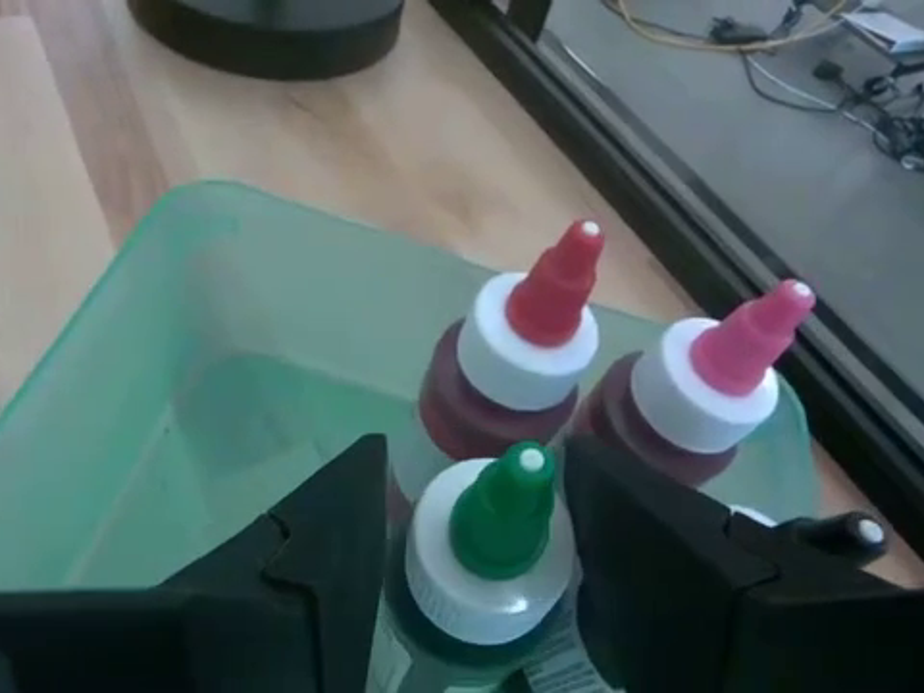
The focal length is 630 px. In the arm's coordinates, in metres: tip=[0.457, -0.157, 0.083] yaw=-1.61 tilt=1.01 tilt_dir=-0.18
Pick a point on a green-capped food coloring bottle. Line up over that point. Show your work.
Green-capped food coloring bottle: at (495, 530)
Going straight down, the gripper lands at: (477, 455)
Offset right in the image: about 0.000 m
Offset up in the image: about -0.016 m
Image right, in the arm's axes = (cos(yaw), sin(yaw)) = (cos(-1.61), sin(-1.61)) = (-0.039, -0.999)
Image up, in the arm's axes = (-sin(yaw), cos(yaw)) = (0.999, -0.039)
Move = offset right * image right + offset up * image up = 0.000 * (-0.039, -0.999) + (-0.016) * (0.999, -0.039) = (-0.016, 0.001) m
New position = tip + move = (0.457, -0.157) + (-0.016, 0.001) = (0.441, -0.156) m
Distance to move = sqrt((-0.016)^2 + 0.001^2) = 0.016 m
Lined up to begin with (within 0.02 m)? 0.016 < 0.02, so yes
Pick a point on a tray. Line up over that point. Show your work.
Tray: at (166, 385)
Going straight down, the gripper lands at: (477, 455)
Offset right in the image: about -0.073 m
Offset up in the image: about 0.059 m
Image right, in the arm's axes = (cos(yaw), sin(yaw)) = (cos(-1.61), sin(-1.61)) = (-0.039, -0.999)
Image up, in the arm's axes = (-sin(yaw), cos(yaw)) = (0.999, -0.039)
Move = offset right * image right + offset up * image up = -0.073 * (-0.039, -0.999) + 0.059 * (0.999, -0.039) = (0.062, 0.071) m
New position = tip + move = (0.457, -0.157) + (0.062, 0.071) = (0.519, -0.086) m
Distance to move = sqrt(0.062^2 + 0.071^2) = 0.094 m
Lined up to begin with (within 0.02 m)? 0.094 >= 0.02, so no
